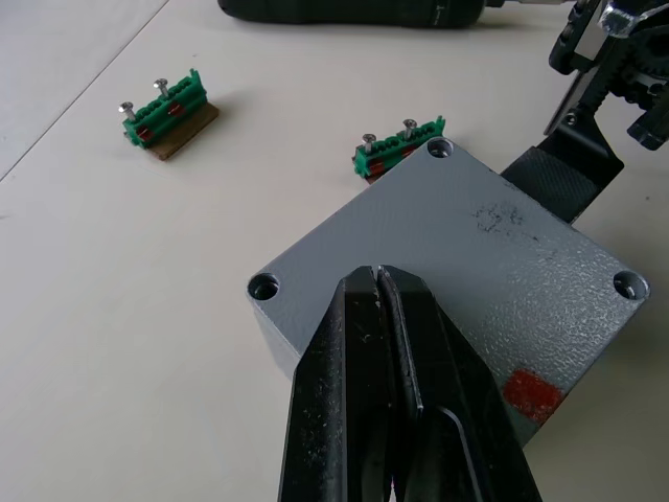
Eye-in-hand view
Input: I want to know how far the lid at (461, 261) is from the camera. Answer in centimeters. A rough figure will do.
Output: approximately 11 cm
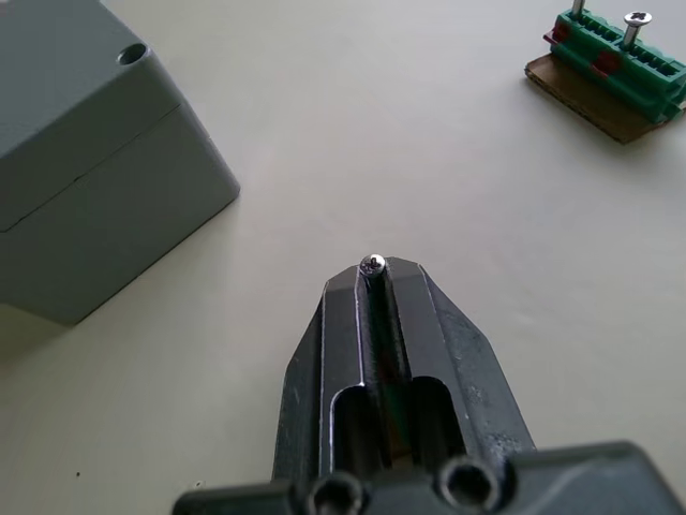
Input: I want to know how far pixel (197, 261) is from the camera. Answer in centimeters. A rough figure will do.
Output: approximately 13 cm
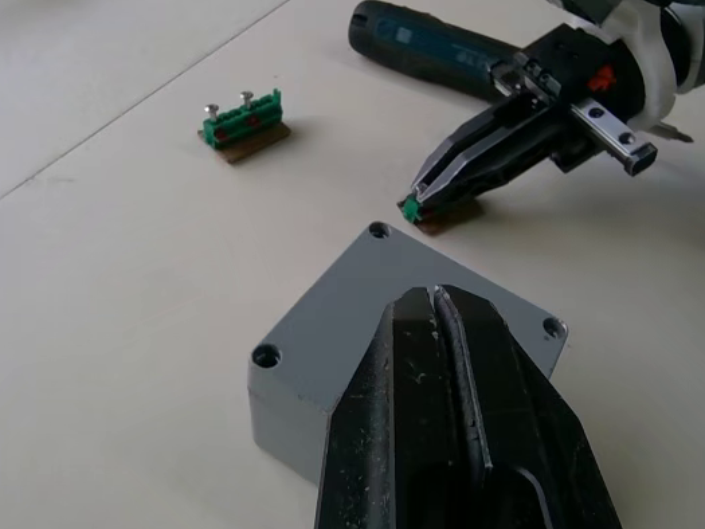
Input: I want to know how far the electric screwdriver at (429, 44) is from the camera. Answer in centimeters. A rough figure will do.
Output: approximately 34 cm
